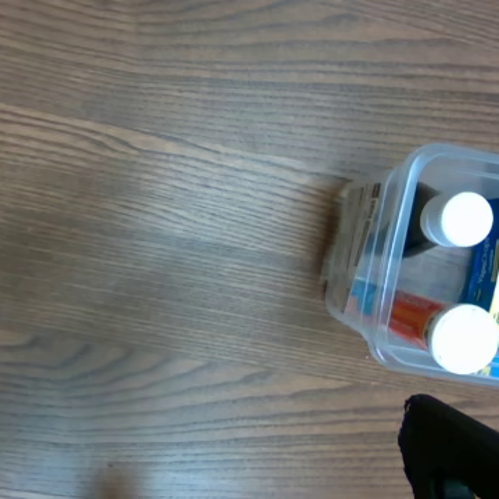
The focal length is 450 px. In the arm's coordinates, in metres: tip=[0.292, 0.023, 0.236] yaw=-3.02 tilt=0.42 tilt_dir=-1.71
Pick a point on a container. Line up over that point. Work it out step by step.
Container: pixel (366, 275)
Where the gripper would land: (144, 278)
Gap right in the picture ≈ 0.132 m
Gap up in the picture ≈ 0.011 m
Picture right, in the arm's axes = (cos(yaw), sin(yaw)) = (cos(-3.02), sin(-3.02)) = (-0.993, -0.121)
Picture up, in the arm's axes = (-sin(yaw), cos(yaw)) = (0.121, -0.993)
Move = gap right × picture right + gap up × picture up = 0.132 × (-0.993, -0.121) + 0.011 × (0.121, -0.993) = (-0.130, -0.027) m
Target = tip + move = (0.292, 0.023) + (-0.130, -0.027) = (0.162, -0.004) m
Distance to move = √((-0.130)² + (-0.027)²) = 0.133 m
Lined up before moving (within 0.02 m)? 0.133 ≥ 0.02, so no
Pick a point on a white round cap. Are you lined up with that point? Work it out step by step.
White round cap: pixel (465, 333)
Where the gripper would land: (144, 278)
Gap right in the picture ≈ 0.149 m
Gap up in the picture ≈ -0.011 m
Picture right, in the arm's axes = (cos(yaw), sin(yaw)) = (cos(-3.02), sin(-3.02)) = (-0.993, -0.121)
Picture up, in the arm's axes = (-sin(yaw), cos(yaw)) = (0.121, -0.993)
Move = gap right × picture right + gap up × picture up = 0.149 × (-0.993, -0.121) + (-0.011) × (0.121, -0.993) = (-0.149, -0.007) m
Target = tip + move = (0.292, 0.023) + (-0.149, -0.007) = (0.143, 0.016) m
Distance to move = √((-0.149)² + (-0.007)²) = 0.149 m
Lined up (within 0.02 m)? 0.149 ≥ 0.02, so no
